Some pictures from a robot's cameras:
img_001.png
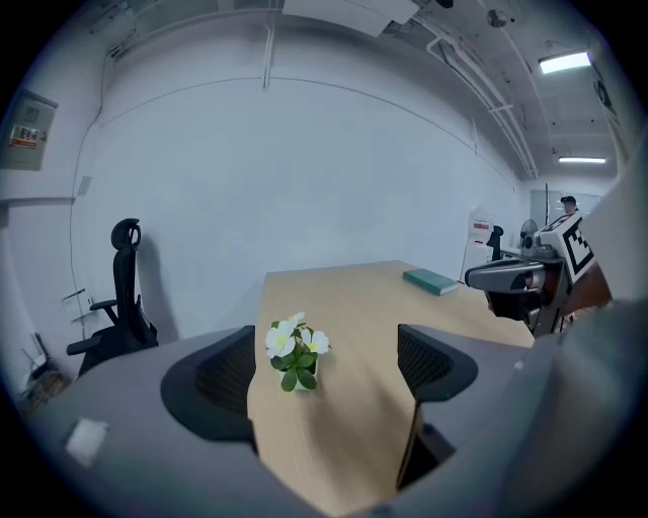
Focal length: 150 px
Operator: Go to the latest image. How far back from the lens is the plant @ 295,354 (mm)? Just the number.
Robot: 200
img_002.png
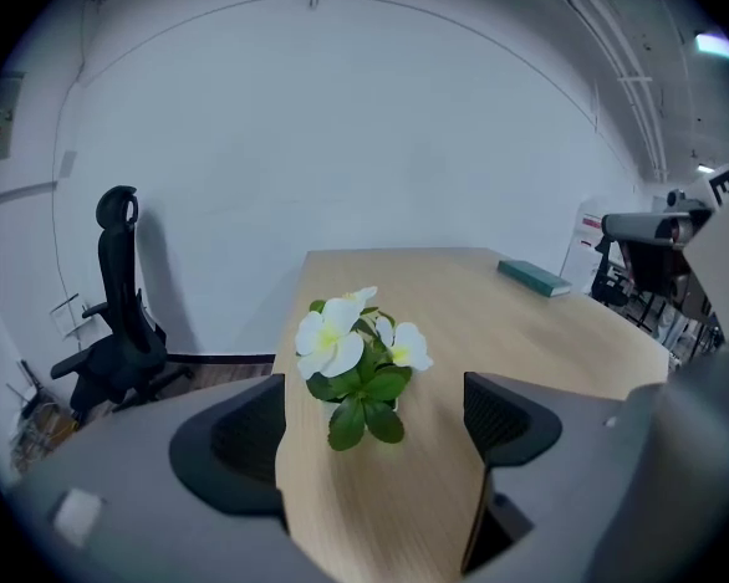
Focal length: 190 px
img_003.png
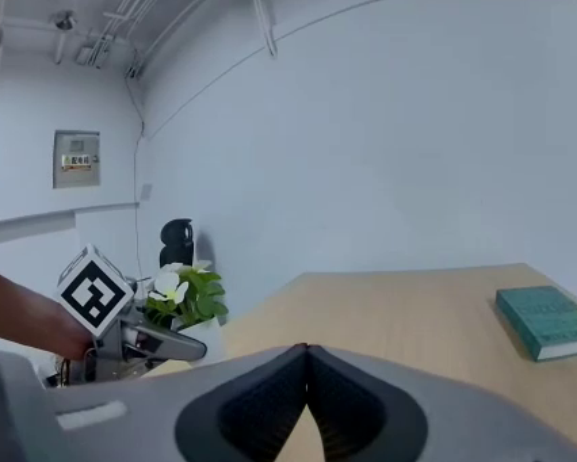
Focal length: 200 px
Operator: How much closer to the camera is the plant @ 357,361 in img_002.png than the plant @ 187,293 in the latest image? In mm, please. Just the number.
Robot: 152
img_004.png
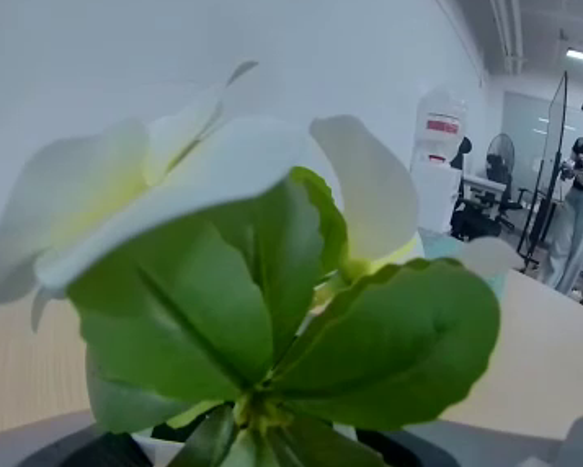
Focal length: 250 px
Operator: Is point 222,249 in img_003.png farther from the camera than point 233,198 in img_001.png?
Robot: Yes
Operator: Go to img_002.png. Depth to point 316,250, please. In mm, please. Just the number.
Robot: 820
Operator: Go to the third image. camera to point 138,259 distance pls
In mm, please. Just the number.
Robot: 1805
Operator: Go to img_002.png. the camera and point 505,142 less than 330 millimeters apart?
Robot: No
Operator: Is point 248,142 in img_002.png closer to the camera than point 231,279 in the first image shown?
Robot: Yes
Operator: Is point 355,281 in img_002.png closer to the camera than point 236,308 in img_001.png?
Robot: Yes
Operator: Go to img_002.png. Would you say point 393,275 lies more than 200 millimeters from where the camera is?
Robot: Yes
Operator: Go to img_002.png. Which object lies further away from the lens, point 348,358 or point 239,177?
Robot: point 239,177
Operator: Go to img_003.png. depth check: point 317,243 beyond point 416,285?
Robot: Yes
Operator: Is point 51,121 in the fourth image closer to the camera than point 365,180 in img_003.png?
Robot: Yes
